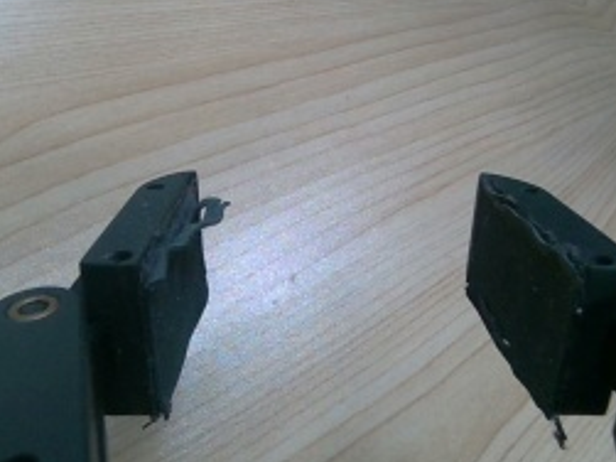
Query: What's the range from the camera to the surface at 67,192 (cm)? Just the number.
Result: 13.9
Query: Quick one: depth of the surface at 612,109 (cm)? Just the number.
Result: 27.2
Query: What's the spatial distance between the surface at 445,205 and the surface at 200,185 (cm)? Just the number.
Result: 8.6
